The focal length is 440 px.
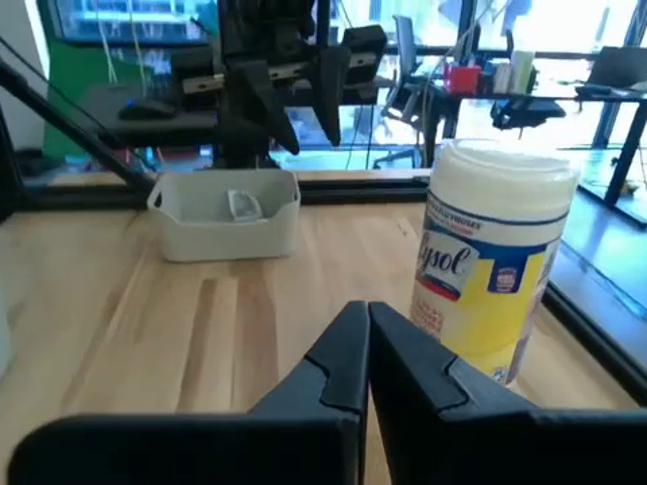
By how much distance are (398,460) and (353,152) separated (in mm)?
3534

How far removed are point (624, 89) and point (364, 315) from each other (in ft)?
10.51

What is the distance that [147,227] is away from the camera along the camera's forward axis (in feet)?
2.20

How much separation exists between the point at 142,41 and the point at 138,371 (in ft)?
11.54

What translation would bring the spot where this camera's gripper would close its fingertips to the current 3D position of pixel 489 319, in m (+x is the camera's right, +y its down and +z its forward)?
(0.117, 0.042, 0.227)

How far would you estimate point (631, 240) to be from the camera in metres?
2.65

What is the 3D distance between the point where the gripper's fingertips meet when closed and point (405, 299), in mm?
425

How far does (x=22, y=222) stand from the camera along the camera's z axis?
2.182 ft

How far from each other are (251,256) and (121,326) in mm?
183

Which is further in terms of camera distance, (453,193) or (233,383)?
(233,383)

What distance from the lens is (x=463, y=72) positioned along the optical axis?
2356 millimetres

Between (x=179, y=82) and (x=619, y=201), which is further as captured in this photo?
(x=619, y=201)

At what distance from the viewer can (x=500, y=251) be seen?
0.31 metres

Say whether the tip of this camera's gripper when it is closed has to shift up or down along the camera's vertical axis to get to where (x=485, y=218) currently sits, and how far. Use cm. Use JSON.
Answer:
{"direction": "up", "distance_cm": 3.5}

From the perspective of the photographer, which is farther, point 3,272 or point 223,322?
point 3,272

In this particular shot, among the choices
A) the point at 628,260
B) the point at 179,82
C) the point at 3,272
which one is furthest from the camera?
the point at 628,260

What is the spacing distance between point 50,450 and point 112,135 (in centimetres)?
94.9

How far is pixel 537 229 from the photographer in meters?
0.30

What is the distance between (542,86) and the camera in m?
2.50

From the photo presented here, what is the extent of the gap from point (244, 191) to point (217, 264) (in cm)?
14.7

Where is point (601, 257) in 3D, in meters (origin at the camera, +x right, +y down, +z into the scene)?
(1.597, 0.089, 2.459)

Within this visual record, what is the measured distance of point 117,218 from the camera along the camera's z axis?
2.264 ft

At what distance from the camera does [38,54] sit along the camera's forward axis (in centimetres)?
303.1

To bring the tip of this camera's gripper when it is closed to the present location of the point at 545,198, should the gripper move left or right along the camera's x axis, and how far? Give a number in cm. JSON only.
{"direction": "right", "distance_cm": 13.8}

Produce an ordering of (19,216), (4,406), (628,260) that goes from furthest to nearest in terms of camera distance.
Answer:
(628,260), (19,216), (4,406)

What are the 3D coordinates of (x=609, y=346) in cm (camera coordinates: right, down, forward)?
(28.8, 10.5, 43.1)

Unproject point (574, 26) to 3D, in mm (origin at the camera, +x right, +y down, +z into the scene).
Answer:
(1986, -1709, 3378)
